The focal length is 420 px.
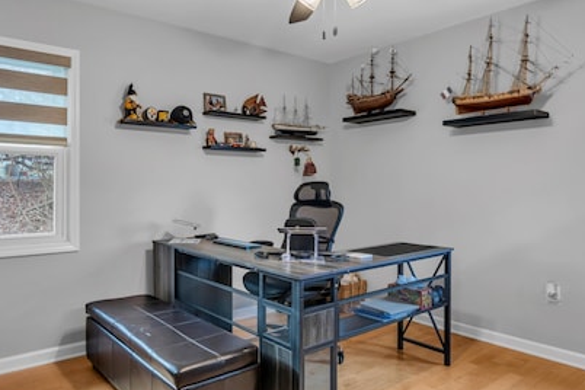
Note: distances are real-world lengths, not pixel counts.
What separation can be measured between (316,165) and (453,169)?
1.40 m

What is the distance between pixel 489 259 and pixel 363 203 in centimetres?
130

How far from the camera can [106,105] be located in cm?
304

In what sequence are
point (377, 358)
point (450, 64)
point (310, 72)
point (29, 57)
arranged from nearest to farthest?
1. point (29, 57)
2. point (377, 358)
3. point (450, 64)
4. point (310, 72)

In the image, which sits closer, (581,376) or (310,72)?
(581,376)

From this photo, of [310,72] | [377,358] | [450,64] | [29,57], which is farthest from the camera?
[310,72]

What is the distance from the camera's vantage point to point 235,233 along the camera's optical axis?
155 inches

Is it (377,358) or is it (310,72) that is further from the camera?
(310,72)

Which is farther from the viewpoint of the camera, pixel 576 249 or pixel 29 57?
pixel 576 249

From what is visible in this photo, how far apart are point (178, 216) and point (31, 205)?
1149 millimetres

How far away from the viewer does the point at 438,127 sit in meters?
3.97

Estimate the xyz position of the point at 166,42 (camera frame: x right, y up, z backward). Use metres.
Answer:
(-1.08, 1.29, -3.40)

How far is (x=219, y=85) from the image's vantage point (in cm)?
379

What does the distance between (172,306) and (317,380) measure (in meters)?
1.12

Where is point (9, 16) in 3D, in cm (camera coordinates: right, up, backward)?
(-193, 122, -258)

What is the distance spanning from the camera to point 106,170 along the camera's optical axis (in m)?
3.05

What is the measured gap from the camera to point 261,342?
2.24m

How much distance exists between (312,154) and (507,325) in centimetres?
233

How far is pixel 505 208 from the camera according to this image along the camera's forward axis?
3596 millimetres

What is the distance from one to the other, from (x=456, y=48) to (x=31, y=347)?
413 centimetres

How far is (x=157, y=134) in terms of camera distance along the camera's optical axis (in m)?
3.35

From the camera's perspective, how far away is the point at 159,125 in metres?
3.28

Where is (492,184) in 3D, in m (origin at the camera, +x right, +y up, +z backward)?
(1.59, 0.09, -3.66)
